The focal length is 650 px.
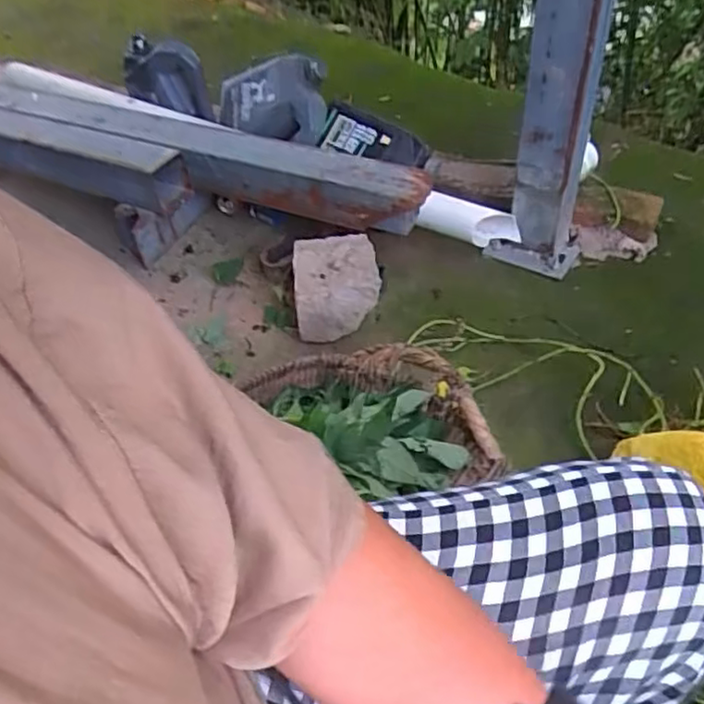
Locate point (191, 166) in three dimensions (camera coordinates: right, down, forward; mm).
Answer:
(-398, -460, 1616)

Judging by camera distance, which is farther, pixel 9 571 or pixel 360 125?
pixel 360 125

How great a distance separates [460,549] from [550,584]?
5.4cm

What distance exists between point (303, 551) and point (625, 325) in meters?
1.156

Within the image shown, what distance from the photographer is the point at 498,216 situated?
56.99 inches

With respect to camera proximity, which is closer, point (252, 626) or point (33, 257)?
point (33, 257)

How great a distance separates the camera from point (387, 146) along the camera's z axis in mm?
1658

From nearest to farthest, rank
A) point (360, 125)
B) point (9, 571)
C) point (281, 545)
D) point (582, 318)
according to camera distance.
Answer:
point (9, 571)
point (281, 545)
point (582, 318)
point (360, 125)

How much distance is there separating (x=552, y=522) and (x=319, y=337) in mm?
951

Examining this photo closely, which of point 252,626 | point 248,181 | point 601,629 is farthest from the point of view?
point 248,181

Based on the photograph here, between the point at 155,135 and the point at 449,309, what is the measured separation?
0.971 m

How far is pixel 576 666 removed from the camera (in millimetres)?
371

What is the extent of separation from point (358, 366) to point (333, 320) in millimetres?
251

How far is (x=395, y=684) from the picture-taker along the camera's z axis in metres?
0.319

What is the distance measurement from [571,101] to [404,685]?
3.896 feet

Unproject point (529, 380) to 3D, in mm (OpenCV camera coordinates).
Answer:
(321, 51, 1173)

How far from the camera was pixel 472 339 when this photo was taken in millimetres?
1288

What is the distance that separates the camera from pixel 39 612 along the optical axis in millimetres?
190

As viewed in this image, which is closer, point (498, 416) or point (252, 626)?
point (252, 626)

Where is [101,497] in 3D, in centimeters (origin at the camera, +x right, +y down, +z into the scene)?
(-8.0, 4.6, 20.7)

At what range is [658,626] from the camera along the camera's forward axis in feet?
1.206

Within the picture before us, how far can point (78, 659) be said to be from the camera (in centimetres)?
20.0

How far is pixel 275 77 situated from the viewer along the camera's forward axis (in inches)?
71.52
